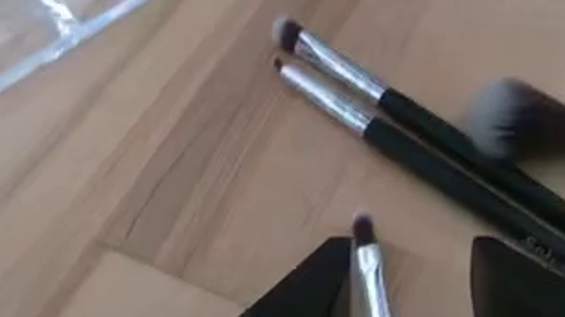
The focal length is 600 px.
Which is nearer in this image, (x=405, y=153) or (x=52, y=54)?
(x=405, y=153)

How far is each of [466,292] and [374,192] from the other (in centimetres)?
3.2

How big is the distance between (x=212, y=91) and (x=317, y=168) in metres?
0.038

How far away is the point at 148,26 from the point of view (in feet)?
0.592

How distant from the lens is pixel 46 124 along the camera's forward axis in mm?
164

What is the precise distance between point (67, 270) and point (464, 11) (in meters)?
0.125

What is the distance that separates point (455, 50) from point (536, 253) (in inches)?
2.47

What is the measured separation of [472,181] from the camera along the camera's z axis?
0.442 ft

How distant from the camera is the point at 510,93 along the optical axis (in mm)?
136

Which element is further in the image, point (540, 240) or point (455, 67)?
point (455, 67)

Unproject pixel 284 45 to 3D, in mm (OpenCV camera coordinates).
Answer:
(1, -32, 169)

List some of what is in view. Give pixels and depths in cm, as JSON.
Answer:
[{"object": "thin brush", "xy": [378, 316], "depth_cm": 12.3}]

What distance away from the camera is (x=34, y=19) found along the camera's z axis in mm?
187

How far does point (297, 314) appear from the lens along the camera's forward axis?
0.246ft

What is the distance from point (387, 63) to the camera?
0.163 metres

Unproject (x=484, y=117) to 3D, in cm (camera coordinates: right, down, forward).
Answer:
(4.8, -1.0, 13.7)

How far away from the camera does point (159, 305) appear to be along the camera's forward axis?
0.435 ft

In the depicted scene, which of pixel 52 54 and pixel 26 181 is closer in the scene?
pixel 26 181
